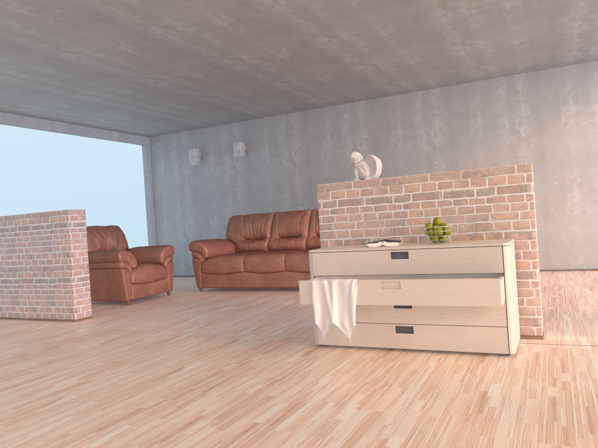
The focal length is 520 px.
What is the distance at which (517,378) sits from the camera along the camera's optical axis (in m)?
2.40

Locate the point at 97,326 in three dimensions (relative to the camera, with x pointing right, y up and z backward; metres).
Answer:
(-1.77, -0.90, -4.54)

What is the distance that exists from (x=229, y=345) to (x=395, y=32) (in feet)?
10.4

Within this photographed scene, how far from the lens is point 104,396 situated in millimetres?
2534

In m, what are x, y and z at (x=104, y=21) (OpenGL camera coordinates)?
(-1.53, 1.59, -4.06)

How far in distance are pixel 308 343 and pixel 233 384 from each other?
86 centimetres

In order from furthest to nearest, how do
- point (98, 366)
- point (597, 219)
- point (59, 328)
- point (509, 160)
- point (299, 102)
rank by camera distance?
point (299, 102) > point (509, 160) > point (597, 219) > point (59, 328) > point (98, 366)

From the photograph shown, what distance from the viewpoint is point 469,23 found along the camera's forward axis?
461 cm

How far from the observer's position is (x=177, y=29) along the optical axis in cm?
432

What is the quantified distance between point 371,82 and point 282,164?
6.89ft

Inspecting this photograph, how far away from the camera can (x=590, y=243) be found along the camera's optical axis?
617cm

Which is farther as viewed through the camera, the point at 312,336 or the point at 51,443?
the point at 312,336

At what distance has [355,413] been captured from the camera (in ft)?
6.91

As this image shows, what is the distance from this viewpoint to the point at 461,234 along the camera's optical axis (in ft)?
10.8

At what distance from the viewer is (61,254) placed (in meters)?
4.91

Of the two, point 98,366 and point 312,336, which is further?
point 312,336

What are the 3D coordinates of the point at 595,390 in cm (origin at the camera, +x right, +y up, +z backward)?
(125, -70, -219)

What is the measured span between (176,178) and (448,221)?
639 centimetres

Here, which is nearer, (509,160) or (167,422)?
(167,422)

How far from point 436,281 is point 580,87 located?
476 cm

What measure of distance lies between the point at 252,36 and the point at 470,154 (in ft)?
11.4

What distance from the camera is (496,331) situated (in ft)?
9.13

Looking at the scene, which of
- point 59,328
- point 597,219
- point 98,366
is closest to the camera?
point 98,366
